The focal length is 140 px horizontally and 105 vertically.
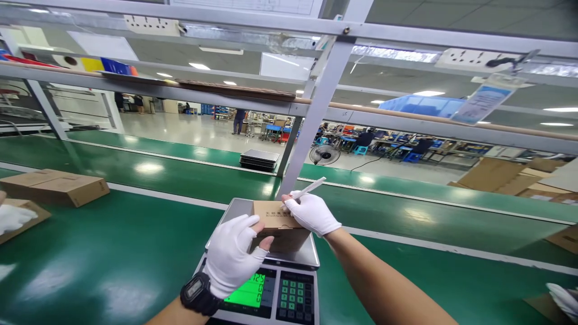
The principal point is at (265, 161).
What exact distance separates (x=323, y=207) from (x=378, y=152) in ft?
29.66

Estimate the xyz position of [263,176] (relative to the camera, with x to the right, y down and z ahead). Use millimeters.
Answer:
(-14, 141, 1028)

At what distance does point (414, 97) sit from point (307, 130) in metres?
0.31

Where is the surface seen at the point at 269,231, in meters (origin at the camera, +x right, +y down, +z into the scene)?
(0.009, 0.186, 0.286)

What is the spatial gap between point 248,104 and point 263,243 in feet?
1.47

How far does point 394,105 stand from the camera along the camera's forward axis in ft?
1.44

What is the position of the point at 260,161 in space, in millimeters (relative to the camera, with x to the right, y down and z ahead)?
(-35, -4, 1011)

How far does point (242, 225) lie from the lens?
0.863 ft

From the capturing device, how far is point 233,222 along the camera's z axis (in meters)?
0.28

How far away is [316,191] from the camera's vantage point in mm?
853

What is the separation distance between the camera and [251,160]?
1.03 meters

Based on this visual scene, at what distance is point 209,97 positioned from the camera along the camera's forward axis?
416 millimetres

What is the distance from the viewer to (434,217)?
0.76 metres

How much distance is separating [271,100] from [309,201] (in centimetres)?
35.5

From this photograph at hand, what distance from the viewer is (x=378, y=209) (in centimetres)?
78.0

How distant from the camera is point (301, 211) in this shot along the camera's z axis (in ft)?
0.89

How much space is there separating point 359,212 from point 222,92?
37.40 inches
